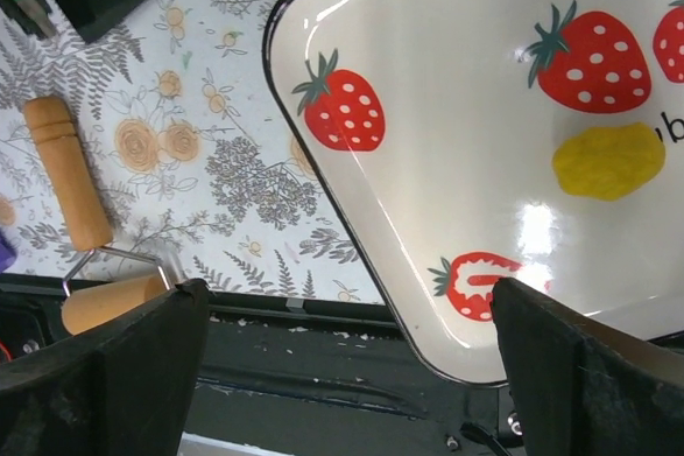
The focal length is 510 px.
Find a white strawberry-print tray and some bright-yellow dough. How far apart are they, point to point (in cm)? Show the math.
White strawberry-print tray: pixel (456, 50), depth ~ 27.1 cm
Bright-yellow dough: pixel (607, 161), depth ~ 26.1 cm
Difference in the image plane ~ 9.8 cm
Depth difference = 27.1 - 26.1 = 1.0 cm
Distance = sqrt(difference in the image plane**2 + depth difference**2) = sqrt(9.8**2 + 1.0**2) = 9.9 cm
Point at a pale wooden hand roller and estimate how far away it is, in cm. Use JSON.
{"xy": [96, 304], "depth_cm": 38.9}
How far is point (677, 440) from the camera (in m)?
0.065
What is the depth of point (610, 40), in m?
0.245
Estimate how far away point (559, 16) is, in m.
0.249
